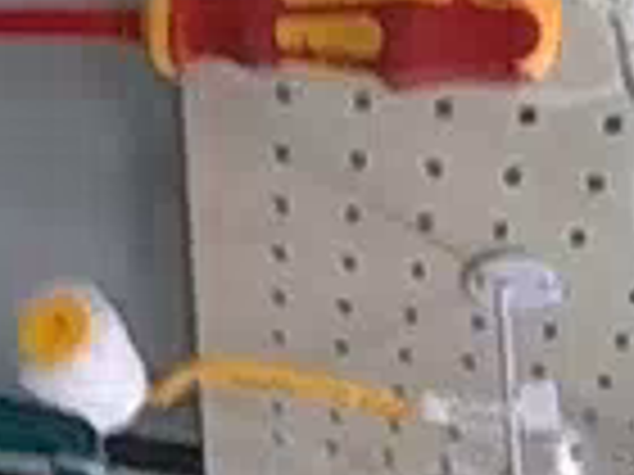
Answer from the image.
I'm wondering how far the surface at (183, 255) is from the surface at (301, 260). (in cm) 7.7cm
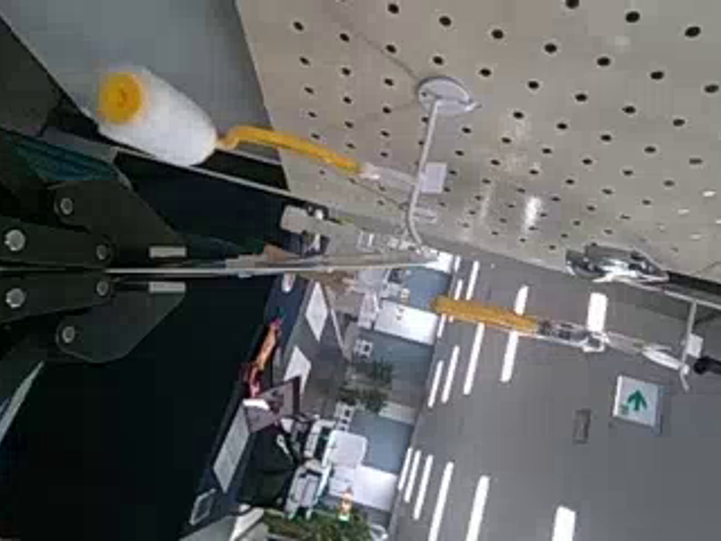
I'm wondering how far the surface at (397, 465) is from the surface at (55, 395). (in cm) 545.0cm
